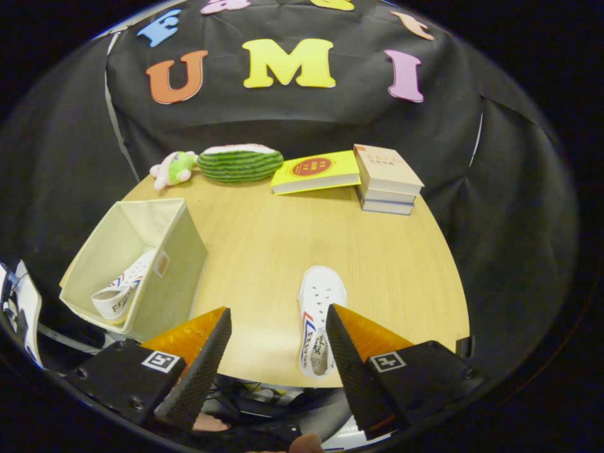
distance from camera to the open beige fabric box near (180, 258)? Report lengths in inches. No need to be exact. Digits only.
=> 12
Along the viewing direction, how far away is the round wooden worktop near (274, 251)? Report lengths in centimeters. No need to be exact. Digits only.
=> 45
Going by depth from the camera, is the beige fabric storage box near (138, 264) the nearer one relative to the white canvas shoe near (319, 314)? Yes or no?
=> no
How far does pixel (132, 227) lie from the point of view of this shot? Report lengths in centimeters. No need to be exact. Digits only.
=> 36
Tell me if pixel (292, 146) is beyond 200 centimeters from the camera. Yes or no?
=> no
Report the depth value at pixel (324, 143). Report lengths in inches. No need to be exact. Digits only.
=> 29
